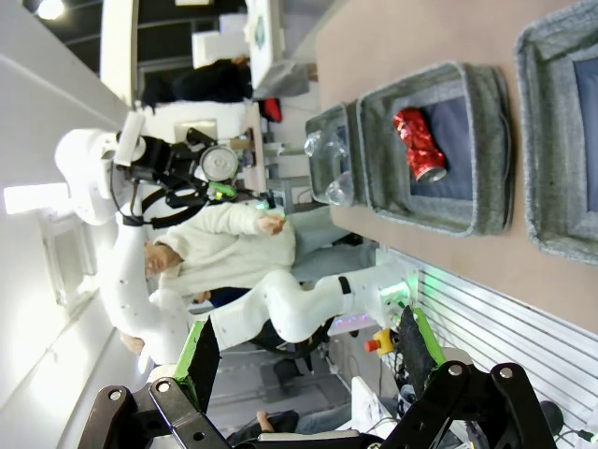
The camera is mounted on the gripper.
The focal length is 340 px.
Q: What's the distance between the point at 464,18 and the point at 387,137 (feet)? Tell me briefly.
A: I get 0.9 feet.
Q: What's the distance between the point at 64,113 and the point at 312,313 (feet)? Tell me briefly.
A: I get 10.5 feet.
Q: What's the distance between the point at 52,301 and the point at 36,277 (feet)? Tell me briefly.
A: I get 0.9 feet.
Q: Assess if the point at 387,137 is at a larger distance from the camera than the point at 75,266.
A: no
